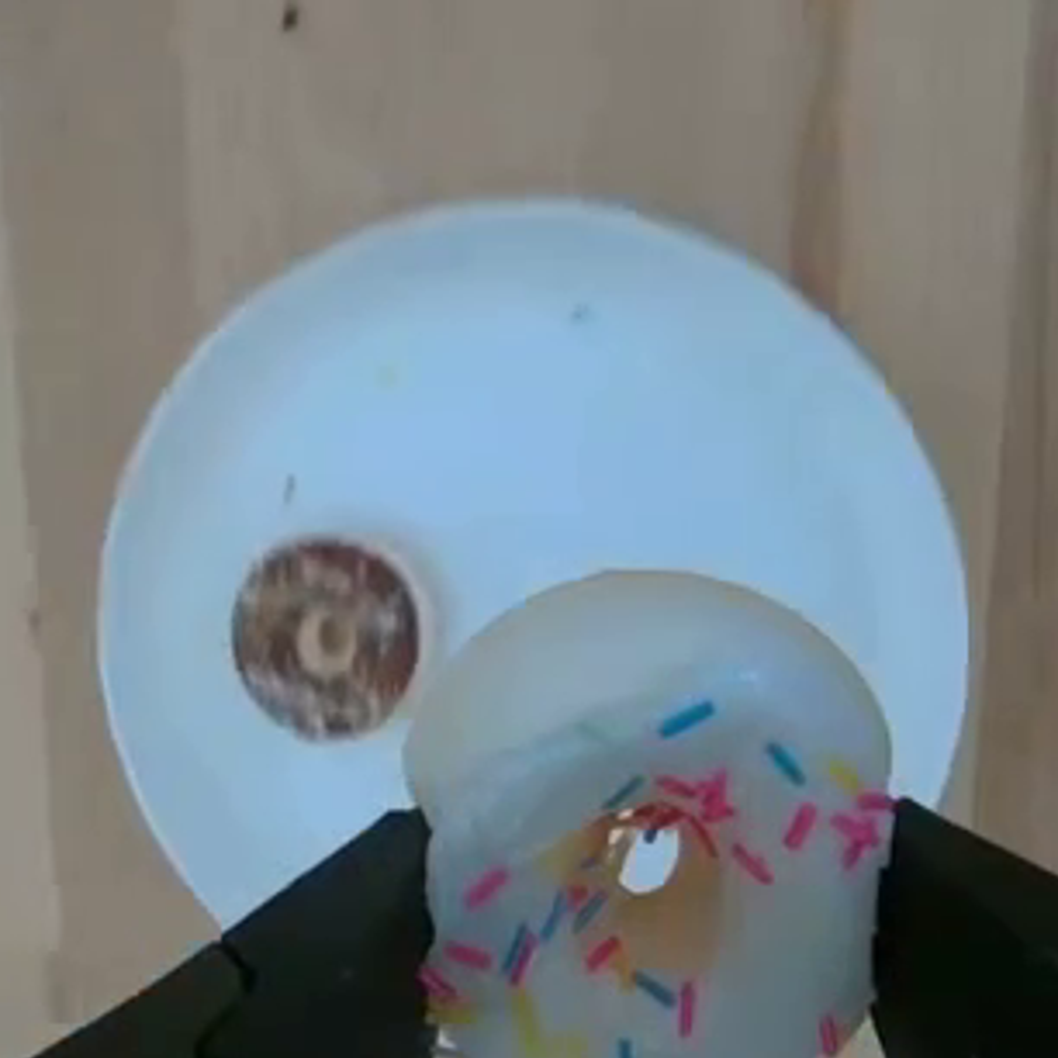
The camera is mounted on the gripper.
Suppose this photo were printed on window glass so it reads correctly from indoors. Seen from outdoors, is the tiny brown donut at 330,627 to the left or right of the white sprinkled donut at 644,755?
Answer:
right
A vertical partition drawn in the image halfway between the white sprinkled donut at 644,755 and the tiny brown donut at 330,627 splits the picture in two. Which part holds the white sprinkled donut at 644,755: right or left?
Answer:
right
